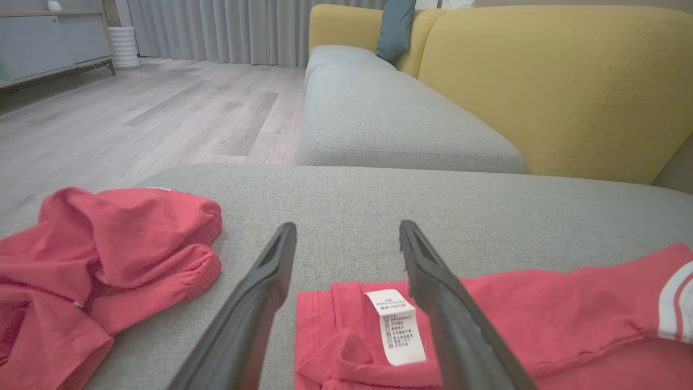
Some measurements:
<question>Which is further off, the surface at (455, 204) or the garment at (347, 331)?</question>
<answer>the surface at (455, 204)</answer>
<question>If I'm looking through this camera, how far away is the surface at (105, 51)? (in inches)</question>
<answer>roughly 83.1 inches</answer>
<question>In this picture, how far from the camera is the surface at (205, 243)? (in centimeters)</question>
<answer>roughly 24.3 centimeters</answer>
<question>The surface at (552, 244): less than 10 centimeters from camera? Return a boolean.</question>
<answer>false</answer>
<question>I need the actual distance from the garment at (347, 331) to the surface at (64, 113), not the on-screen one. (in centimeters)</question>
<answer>roughly 217.3 centimeters</answer>
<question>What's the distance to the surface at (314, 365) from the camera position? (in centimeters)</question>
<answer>roughly 16.6 centimeters</answer>
